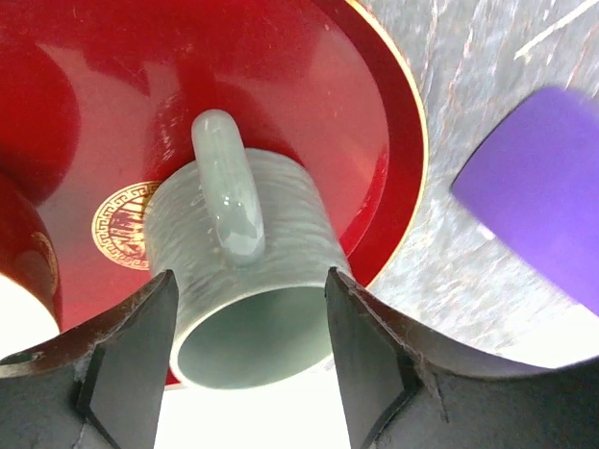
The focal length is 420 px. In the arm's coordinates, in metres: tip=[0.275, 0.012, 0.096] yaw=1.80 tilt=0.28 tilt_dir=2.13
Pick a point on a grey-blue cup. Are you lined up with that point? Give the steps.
Grey-blue cup: pixel (293, 226)
Where the gripper would land: (239, 245)
Offset right in the picture ~ 0.027 m
Offset up in the picture ~ -0.009 m, after correcting for the viewing angle (in raw pixels, the point is above the landing spot)
Picture right, in the arm's axes = (cos(yaw), sin(yaw)) = (cos(1.80), sin(1.80)) = (-0.227, 0.974)
Picture up, in the arm's axes = (-sin(yaw), cos(yaw)) = (-0.974, -0.227)
Move = offset right * picture right + offset up * picture up = 0.027 * (-0.227, 0.974) + (-0.009) * (-0.974, -0.227) = (0.003, 0.028) m
Goal = tip + move = (0.275, 0.012) + (0.003, 0.028) = (0.278, 0.040) m
Distance to move = sqrt(0.003**2 + 0.028**2) = 0.028 m
Lined up (within 0.02 m)? 0.028 >= 0.02, so no
